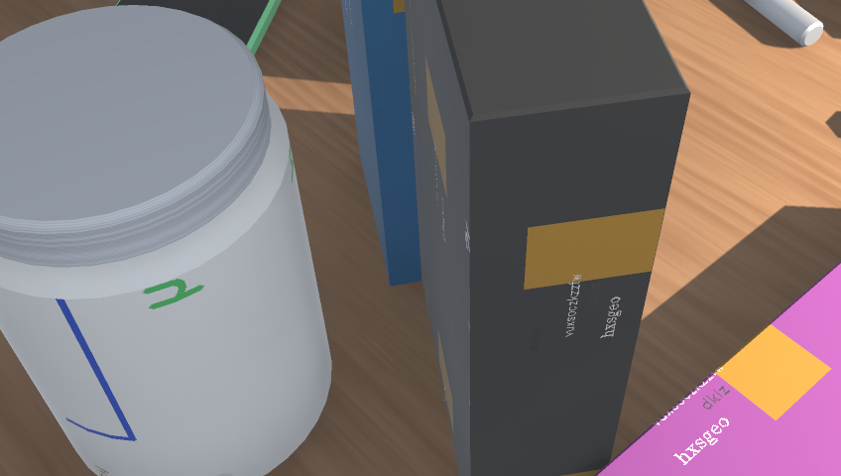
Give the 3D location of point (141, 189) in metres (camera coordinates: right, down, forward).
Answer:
(-0.060, -0.010, 0.210)

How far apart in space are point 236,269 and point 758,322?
0.622ft

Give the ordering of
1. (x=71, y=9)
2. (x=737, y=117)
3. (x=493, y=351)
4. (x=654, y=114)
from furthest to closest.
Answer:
(x=71, y=9), (x=737, y=117), (x=493, y=351), (x=654, y=114)

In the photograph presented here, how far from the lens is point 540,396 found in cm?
23.6

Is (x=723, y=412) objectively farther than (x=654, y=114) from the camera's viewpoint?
Yes

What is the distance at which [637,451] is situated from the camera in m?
0.263

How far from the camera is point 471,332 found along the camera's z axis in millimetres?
212

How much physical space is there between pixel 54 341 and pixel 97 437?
48mm

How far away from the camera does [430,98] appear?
22.5cm

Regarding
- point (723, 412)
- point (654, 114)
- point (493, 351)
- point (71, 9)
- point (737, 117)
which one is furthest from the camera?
point (71, 9)

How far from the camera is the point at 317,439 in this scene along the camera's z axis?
310 millimetres

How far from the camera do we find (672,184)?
0.377 m

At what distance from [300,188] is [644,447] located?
0.178 m

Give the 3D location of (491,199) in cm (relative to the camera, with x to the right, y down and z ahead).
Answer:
(1.3, -0.7, 18.1)

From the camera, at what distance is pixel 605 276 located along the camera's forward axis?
20.4cm

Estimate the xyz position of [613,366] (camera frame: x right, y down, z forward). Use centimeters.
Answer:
(4.6, 3.0, 23.0)

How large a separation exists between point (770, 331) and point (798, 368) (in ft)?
0.046

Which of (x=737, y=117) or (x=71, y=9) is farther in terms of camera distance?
(x=71, y=9)

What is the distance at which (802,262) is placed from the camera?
34.9 cm

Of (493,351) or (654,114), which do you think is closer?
(654,114)

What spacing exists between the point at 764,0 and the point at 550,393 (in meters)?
0.275

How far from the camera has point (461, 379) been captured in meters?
0.247

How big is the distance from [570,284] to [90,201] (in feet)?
0.339
